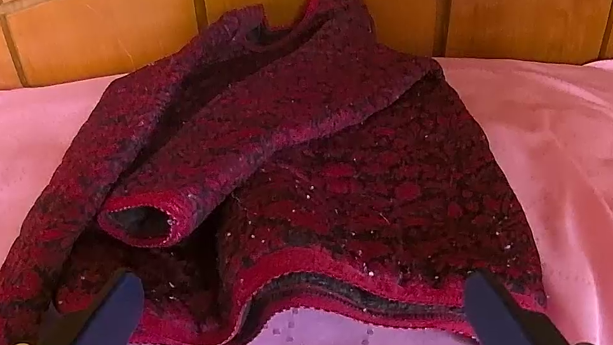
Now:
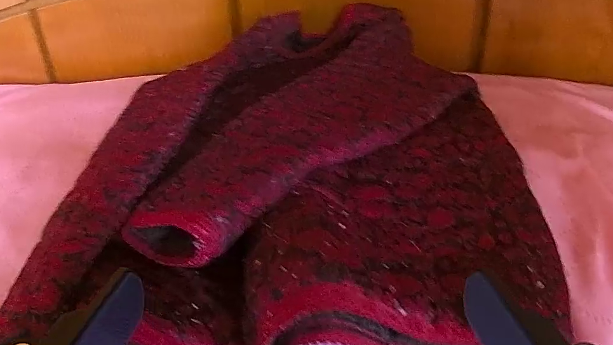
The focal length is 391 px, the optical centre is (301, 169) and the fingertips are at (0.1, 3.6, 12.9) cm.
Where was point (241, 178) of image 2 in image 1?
[211, 159]
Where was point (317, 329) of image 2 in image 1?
[290, 294]
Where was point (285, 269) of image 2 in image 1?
[255, 237]
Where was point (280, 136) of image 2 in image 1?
[247, 119]
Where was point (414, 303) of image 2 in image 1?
[383, 266]
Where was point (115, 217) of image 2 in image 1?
[91, 204]
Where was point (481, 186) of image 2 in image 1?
[446, 159]
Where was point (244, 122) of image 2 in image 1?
[213, 110]
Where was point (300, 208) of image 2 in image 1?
[268, 183]
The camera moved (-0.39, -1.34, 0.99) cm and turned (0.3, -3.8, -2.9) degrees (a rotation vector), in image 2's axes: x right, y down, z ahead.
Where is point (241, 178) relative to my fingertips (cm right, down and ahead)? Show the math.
Same point in image 1: (211, 159)
Lens distortion: small
With the camera's turn undone = (211, 159) rotated by (-0.3, 3.8, 2.9) degrees = (238, 157)
Parallax in y = 157 - 178 = -21 px
Pixels from centre = 157 - 169 = -12 px
Depth = (focal length × move down - pixels from centre × move ahead) / parallax = (391 × (-1.34) - (-12) × 0.99) / (-21) = (-523.94 - (-11.88)) / (-21) = -512.06 / (-21) = 24.4 cm
Right of the camera = (x - centre x) × depth / focal length = (241 - 301) × 24.4 / 391 = -3.7 cm
Down from the camera = (y - centre y) × depth / focal length = (178 - 169) × 24.4 / 391 = 0.6 cm
From the fingertips = (right, down, depth) - fingertips = (-3.7, 0.6, 24.4) - (0.1, 3.6, 12.9) = (-3.8, -3.0, 11.5) cm
Is that point where the fingertips would close? no
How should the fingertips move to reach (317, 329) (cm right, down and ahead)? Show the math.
Same point in image 1: (290, 294)
Lens distortion: too large to triangulate
Depth by eye ≈ 17.4 cm
Right of the camera ≈ 0.8 cm
Down from the camera ≈ 7.6 cm
From the fingertips = (right, down, depth) - fingertips = (0.8, 7.6, 17.4) - (0.1, 3.6, 12.9) = (0.7, 4.0, 4.5) cm
Is that point where the fingertips would close? no
